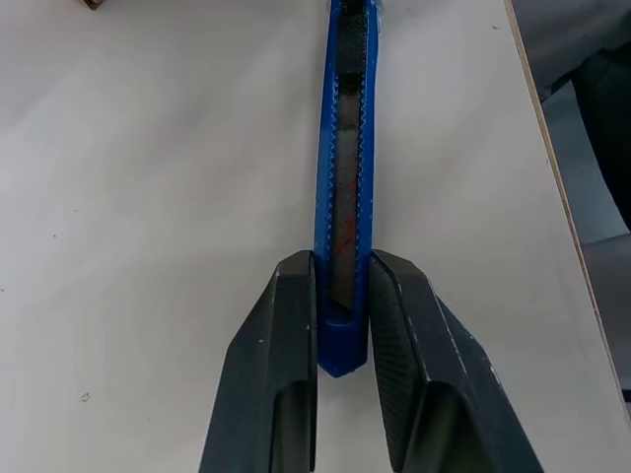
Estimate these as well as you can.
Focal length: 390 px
I need the actual distance from the cutter at (343, 196) to pixel (443, 29), not the on-screen one.
Options: 31.1 cm | 11.5 cm | 7.0 cm | 18.9 cm
7.0 cm
Depth to the cutter at (343, 196), please.
Options: 10.0 cm | 16.3 cm
10.0 cm
Estimate depth: pixel (293, 74).
Options: 48.9 cm | 24.0 cm | 11.8 cm
11.8 cm
Let me know the depth of pixel (179, 264).
Options: 11.0 cm | 22.2 cm
11.0 cm
How far is it from pixel (293, 74) over to pixel (305, 240)?
Options: 5.3 cm | 2.8 cm
5.3 cm
Give an estimate of the distance between pixel (190, 279) and pixel (538, 268).
Options: 2.4 cm | 3.7 cm | 9.4 cm | 5.9 cm
9.4 cm
Pixel (443, 29) is how far from the camera?
Options: 3.2 cm | 5.1 cm | 7.9 cm | 12.3 cm
12.3 cm
